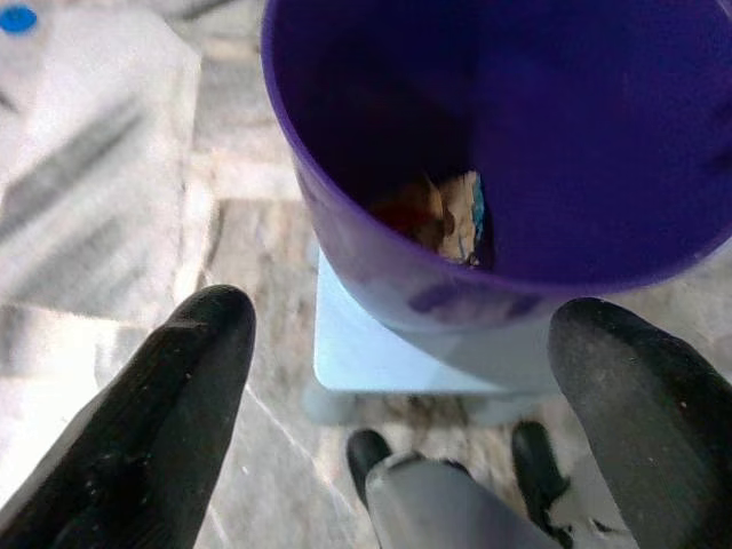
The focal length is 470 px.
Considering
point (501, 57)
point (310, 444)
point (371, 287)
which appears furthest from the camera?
point (310, 444)

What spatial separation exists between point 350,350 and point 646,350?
14.77 inches

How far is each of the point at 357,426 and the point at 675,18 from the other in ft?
1.901

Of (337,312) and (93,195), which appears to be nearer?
(337,312)

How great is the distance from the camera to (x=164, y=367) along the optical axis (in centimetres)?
6.6

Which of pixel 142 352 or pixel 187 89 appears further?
pixel 187 89

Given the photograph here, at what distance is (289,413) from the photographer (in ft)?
2.201

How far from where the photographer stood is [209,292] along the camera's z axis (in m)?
0.095

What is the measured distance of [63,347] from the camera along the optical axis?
0.675 m

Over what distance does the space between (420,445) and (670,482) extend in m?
0.649

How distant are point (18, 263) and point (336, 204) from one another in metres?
0.744

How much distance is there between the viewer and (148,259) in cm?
72.5

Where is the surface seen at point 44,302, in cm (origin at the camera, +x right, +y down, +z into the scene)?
(-49.2, 4.2, 69.9)

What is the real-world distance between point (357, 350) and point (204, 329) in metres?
0.368

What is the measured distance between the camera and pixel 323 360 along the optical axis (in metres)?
0.441

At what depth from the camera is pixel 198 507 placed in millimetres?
73

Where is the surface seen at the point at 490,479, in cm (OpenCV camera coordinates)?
(17.1, 29.6, 67.2)

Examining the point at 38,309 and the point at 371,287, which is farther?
the point at 38,309

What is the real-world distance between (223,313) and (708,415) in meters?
0.077

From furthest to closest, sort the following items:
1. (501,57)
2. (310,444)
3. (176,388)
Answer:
(310,444) > (501,57) > (176,388)

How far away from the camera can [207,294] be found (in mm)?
94

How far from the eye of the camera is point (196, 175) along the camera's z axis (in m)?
0.786

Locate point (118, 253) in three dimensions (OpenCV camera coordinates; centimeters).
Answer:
(-39.5, -3.3, 72.7)
